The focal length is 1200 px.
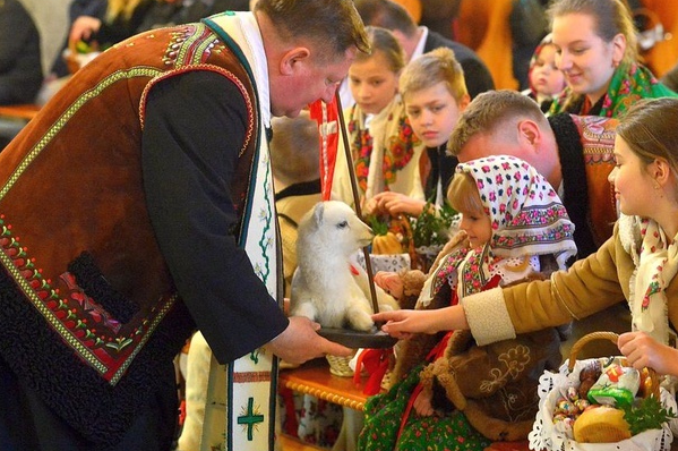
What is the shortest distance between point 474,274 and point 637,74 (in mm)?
1412

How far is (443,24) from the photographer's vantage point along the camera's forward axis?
7.75 metres

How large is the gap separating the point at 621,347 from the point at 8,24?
9358 millimetres

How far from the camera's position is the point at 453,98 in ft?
13.2

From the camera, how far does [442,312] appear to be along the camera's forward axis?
3.06 metres

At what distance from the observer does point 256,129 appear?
264cm

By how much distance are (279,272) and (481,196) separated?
577 millimetres

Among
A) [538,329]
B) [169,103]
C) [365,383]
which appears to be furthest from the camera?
[365,383]

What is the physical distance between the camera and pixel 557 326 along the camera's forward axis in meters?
3.14

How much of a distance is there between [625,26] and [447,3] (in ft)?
11.8

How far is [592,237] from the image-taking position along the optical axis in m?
3.45

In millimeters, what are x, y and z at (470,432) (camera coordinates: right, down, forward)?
(333, 524, 3046)

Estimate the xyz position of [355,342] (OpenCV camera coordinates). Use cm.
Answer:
(4, 30, 304)

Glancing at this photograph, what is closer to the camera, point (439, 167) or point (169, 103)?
point (169, 103)

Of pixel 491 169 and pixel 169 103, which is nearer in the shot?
pixel 169 103

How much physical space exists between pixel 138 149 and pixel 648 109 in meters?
1.16

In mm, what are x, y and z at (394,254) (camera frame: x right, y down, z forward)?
(166, 86, 3604)

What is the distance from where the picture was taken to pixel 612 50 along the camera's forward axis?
162 inches

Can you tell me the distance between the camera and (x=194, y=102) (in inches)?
99.1

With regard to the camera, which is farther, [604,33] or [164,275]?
[604,33]

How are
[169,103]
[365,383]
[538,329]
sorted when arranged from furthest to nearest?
[365,383] → [538,329] → [169,103]

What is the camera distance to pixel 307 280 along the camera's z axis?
3.17 metres

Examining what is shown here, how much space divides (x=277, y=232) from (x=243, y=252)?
24cm
